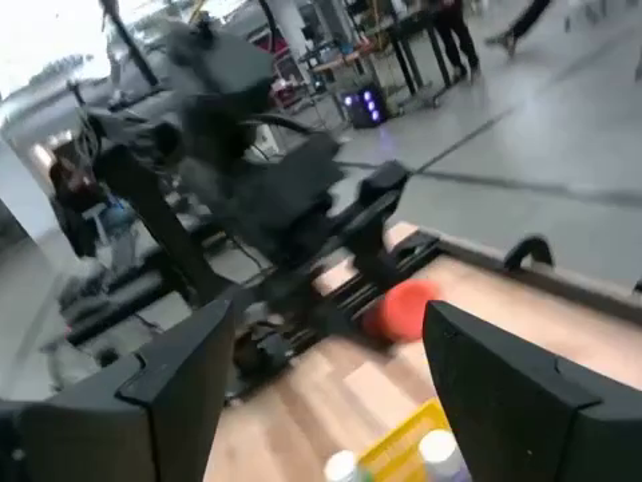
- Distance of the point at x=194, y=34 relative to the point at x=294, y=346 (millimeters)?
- ~517 mm
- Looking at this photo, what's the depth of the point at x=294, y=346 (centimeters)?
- ~69.2 cm
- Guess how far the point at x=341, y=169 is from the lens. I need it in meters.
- ~0.262 m
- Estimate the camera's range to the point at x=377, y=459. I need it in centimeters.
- ~42.7 cm
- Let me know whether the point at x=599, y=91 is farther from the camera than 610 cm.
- no
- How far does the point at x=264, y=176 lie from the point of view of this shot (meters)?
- ~0.257 m
